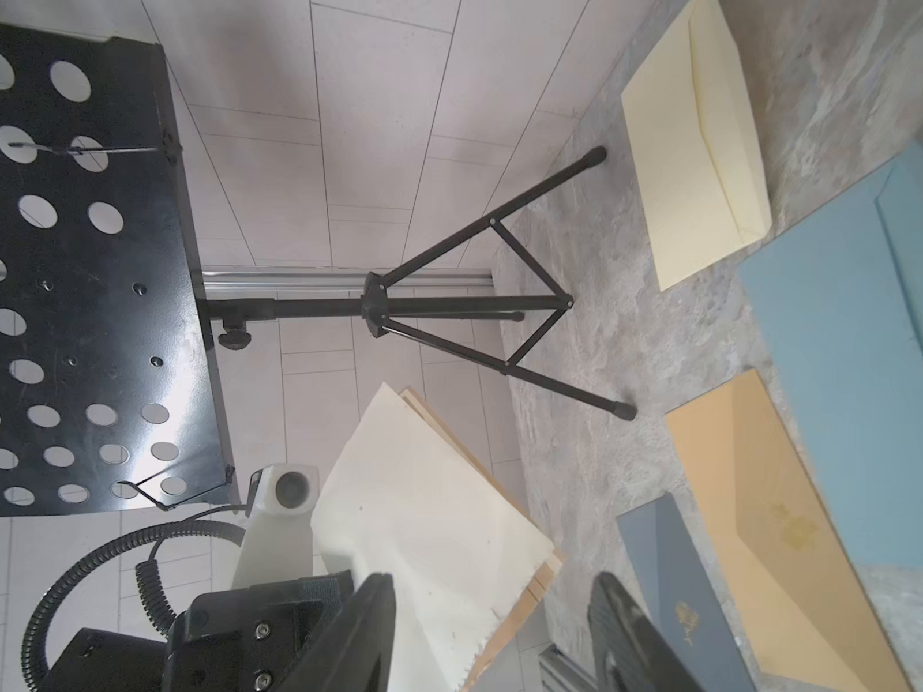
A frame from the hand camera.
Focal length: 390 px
Am I, at my fingertips, closer than 5.2 inches to the envelope at (x=773, y=519)? Return a boolean.
Answer:
false
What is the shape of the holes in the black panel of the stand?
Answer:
Round
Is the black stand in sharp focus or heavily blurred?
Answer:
The black stand is in reasonably sharp focus, with its edges clearly visible.
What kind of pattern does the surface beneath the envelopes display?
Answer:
The surface displays a grey, marble-like pattern with lighter veins.
